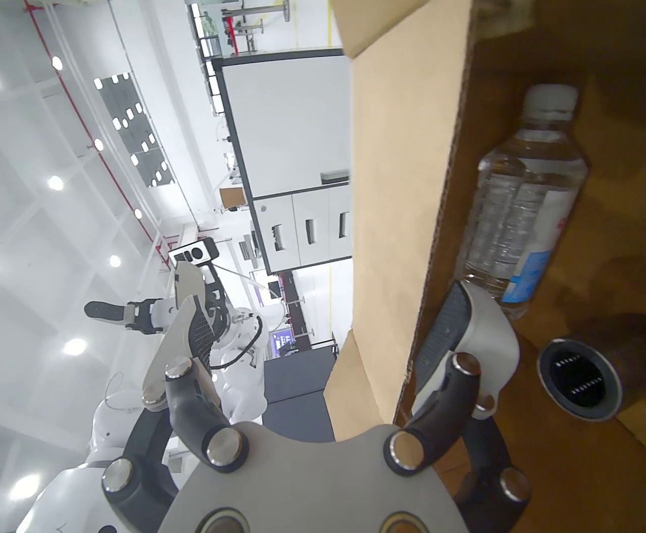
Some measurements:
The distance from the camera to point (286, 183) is 81.1 cm.
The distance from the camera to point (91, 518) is 29.4 cm.
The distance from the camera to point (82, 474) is 36.2 cm.
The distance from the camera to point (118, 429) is 47.3 cm.
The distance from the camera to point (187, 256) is 38.5 cm.
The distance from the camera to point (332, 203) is 91.8 cm.
